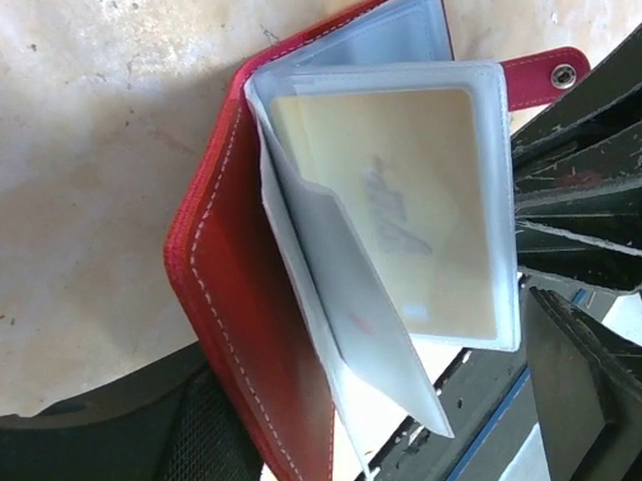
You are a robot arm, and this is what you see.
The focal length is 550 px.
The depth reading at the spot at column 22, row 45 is 11.8 centimeters.
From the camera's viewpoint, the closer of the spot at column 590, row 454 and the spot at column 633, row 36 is the spot at column 590, row 454.
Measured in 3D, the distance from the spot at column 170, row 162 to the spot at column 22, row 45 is 3.9 centimeters.
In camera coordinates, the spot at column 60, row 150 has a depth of 12.8 centimeters.
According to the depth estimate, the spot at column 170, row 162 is 14.4 centimeters from the camera.
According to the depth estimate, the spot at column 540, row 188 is 13.8 centimeters from the camera.
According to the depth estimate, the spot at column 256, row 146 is 13.2 centimeters from the camera.
